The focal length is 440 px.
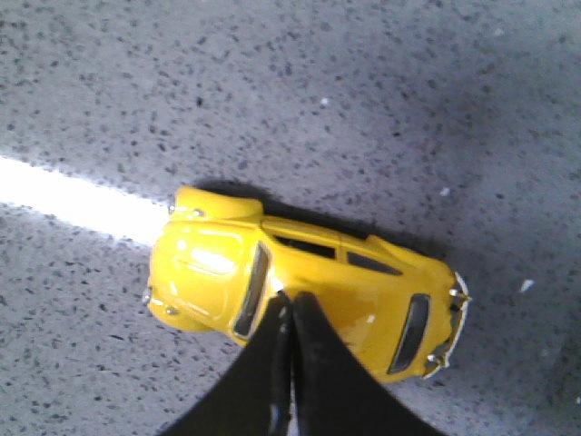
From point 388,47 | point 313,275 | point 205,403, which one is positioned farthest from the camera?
point 388,47

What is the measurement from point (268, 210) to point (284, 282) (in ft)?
0.145

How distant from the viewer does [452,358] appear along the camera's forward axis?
170mm

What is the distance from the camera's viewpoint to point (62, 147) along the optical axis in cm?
16.1

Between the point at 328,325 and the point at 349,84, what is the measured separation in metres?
0.095

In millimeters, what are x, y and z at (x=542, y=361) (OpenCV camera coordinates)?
(95, 58, 171)

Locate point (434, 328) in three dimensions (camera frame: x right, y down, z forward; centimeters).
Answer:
(4.4, 3.8, 14.0)

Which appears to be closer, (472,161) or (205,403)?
(205,403)

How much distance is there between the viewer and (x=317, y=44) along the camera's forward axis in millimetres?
158

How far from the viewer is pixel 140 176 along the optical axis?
16.2cm

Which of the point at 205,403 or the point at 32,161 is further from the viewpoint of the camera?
the point at 32,161

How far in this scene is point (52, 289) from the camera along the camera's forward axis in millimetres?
165

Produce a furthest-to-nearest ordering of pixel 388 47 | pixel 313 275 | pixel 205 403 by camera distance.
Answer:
1. pixel 388 47
2. pixel 313 275
3. pixel 205 403

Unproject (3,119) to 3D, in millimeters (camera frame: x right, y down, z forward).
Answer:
(-103, -32, 159)

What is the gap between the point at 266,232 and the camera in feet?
0.434

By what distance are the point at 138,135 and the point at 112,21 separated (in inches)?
1.58

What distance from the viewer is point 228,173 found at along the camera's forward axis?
16.2cm

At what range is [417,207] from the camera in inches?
6.47

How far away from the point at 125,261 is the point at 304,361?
0.342ft

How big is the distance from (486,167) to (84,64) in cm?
14.8

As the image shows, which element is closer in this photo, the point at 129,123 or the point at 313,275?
the point at 313,275

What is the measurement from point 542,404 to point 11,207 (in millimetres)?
212

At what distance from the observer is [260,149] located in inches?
6.36
